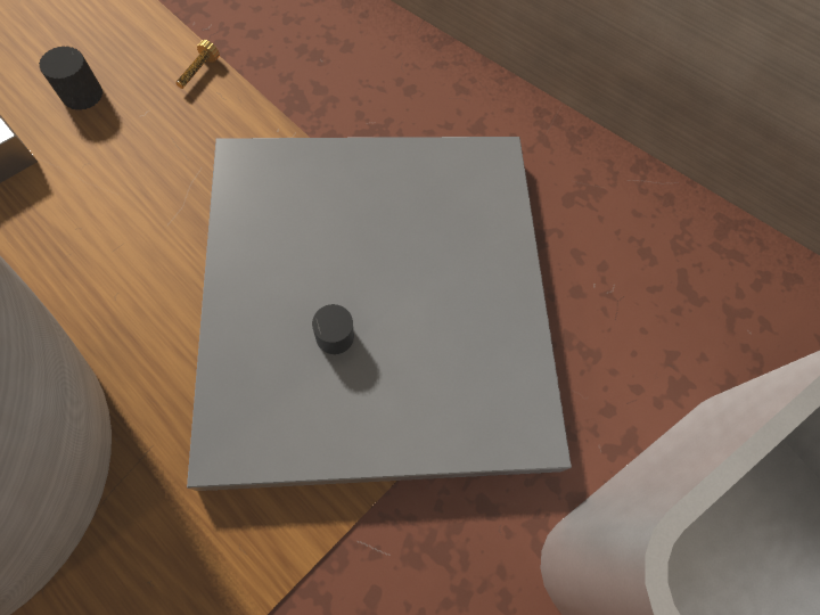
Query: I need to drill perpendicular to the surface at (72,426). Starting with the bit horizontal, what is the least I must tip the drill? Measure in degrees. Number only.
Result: 8
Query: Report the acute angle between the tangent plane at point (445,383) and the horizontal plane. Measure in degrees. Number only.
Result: 0
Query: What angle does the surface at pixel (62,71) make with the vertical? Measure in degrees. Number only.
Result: 89
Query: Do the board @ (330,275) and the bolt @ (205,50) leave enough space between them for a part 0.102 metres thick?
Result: nope
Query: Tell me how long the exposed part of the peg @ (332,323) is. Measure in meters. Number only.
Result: 0.017
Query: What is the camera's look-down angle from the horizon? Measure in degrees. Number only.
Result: 68
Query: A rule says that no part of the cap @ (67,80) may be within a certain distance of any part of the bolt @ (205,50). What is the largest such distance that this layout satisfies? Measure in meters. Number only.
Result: 0.041
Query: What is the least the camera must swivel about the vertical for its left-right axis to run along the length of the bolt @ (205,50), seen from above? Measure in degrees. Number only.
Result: 64
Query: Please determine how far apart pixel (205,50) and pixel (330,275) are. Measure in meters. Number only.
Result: 0.162
